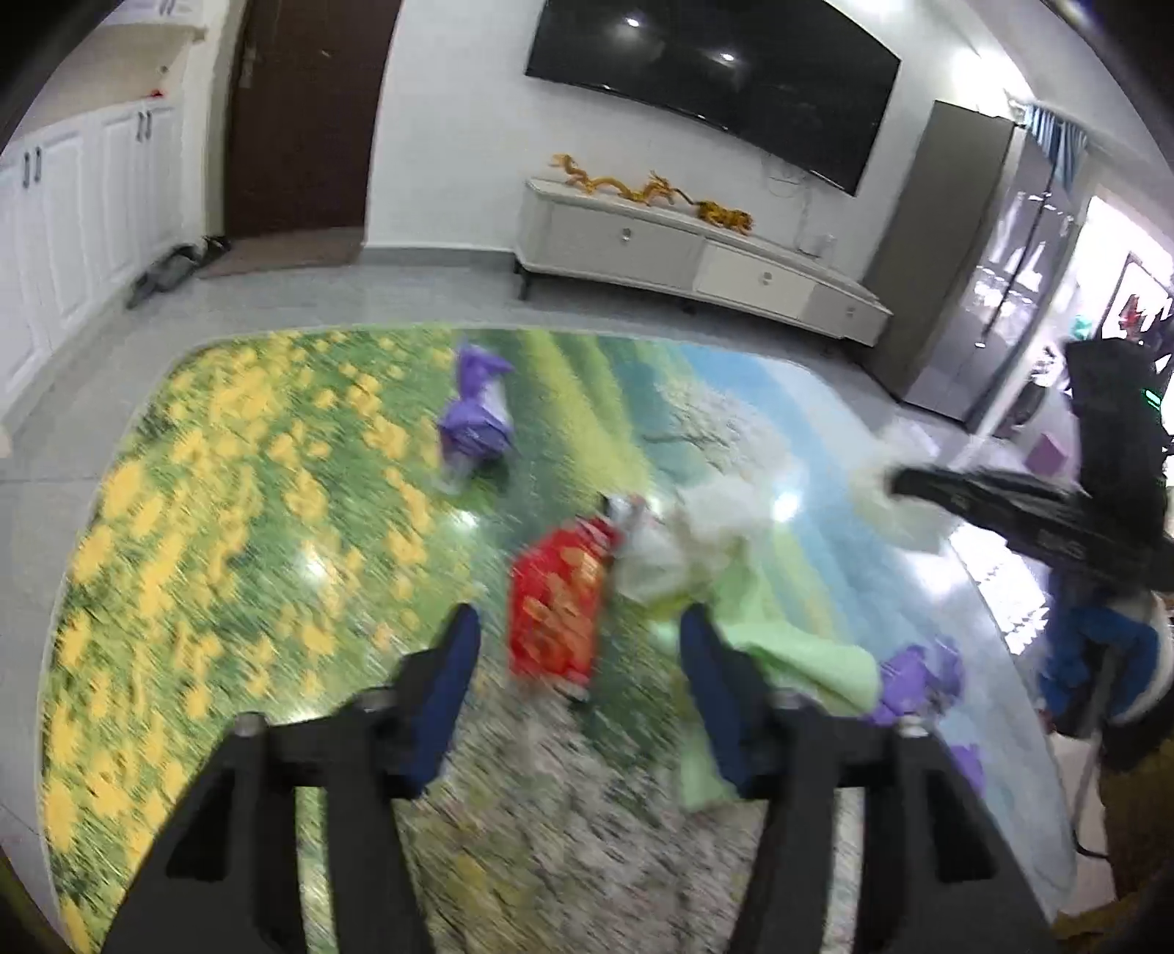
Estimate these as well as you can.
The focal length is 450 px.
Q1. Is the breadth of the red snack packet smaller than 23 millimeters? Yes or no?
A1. No

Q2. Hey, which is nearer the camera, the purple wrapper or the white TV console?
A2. The purple wrapper

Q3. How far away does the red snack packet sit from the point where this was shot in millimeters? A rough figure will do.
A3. 154 millimeters

